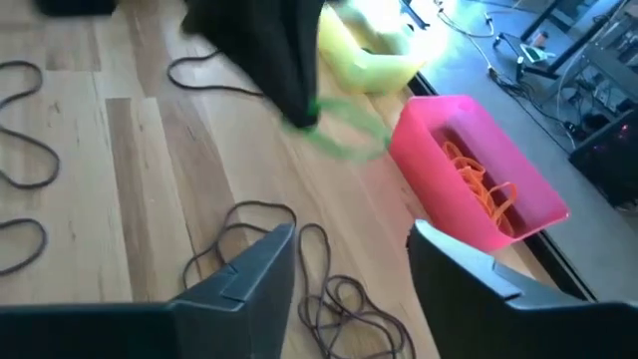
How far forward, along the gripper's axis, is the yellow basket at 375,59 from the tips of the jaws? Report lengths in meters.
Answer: 0.333 meters
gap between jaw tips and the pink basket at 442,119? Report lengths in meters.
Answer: 0.363 meters
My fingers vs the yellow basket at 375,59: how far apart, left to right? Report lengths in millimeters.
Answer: right by 51 millimeters
